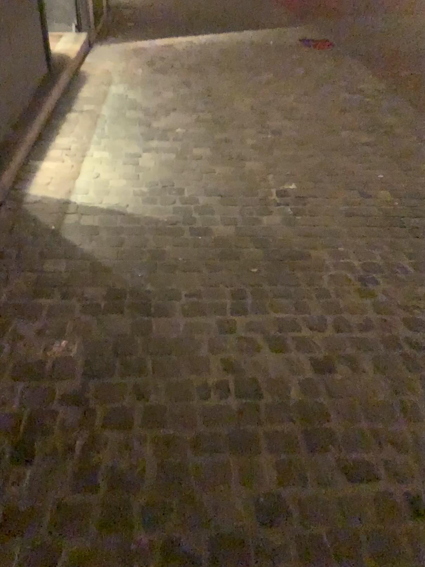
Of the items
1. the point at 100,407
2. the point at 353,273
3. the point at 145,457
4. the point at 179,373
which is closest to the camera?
the point at 145,457

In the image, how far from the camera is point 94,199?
2.85 meters

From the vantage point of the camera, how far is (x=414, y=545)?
4.50 feet

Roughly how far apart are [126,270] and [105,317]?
326mm

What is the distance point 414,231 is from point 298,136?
1.37 m

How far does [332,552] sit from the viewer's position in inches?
52.8

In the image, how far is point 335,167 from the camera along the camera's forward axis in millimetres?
3387

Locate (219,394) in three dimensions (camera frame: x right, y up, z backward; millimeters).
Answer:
(20, -343, -1753)

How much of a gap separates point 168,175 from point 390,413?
190 cm

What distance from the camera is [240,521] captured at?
1393mm

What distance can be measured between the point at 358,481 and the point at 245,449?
0.31m

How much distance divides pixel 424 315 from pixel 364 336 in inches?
12.2

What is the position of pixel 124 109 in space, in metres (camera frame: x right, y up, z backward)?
(-0.65, 1.28, -4.10)

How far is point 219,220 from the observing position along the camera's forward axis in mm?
2723

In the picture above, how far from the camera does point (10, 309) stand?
6.73ft

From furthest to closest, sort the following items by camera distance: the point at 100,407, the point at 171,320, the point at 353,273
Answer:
the point at 353,273
the point at 171,320
the point at 100,407

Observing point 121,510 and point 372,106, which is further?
point 372,106

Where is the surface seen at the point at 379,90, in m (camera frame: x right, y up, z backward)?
(1.48, 1.70, -4.91)

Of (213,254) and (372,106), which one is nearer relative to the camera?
(213,254)

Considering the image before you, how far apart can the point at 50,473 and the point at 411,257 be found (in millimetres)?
1790

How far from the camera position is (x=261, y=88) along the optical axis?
4.76m

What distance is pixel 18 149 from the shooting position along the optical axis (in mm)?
3302

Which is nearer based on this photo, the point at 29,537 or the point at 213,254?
the point at 29,537
